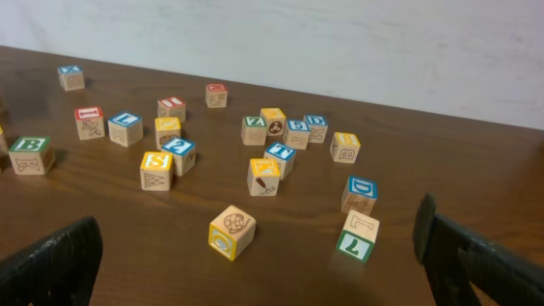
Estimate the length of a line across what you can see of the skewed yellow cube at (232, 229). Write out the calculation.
Actual span ~ 4.0 cm
Endpoints: (218, 250), (245, 212)
Apparent span = sqrt((245 - 218)**2 + (250 - 212)**2) = 47 px
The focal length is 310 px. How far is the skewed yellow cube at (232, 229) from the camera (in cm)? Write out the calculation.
Distance from the camera = focal length * actual span / apparent span = 310 * 4.0 / 47 = 26.4 cm
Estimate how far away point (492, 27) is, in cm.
53.8
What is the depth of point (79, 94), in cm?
49.6
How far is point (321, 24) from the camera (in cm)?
55.8
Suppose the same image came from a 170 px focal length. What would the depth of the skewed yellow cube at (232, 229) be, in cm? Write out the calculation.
Distance from the camera = focal length * actual span / apparent span = 170 * 4.0 / 47 = 14.5 cm
